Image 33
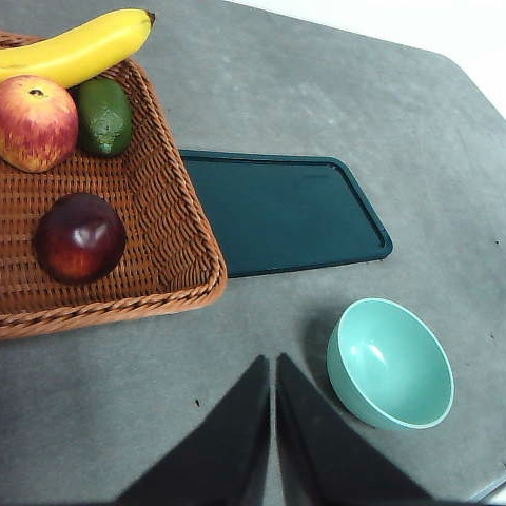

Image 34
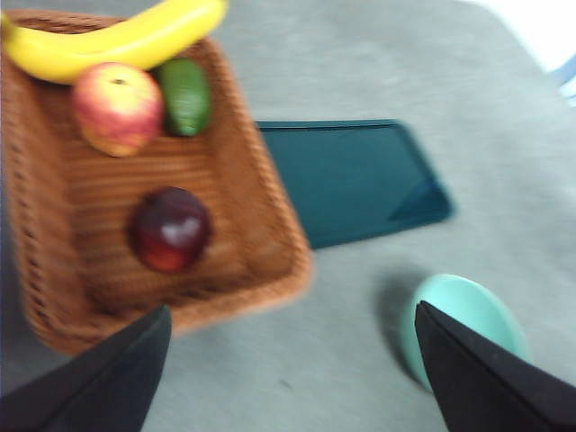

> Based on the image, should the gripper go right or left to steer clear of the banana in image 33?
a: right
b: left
a: right
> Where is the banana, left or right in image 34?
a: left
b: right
a: left
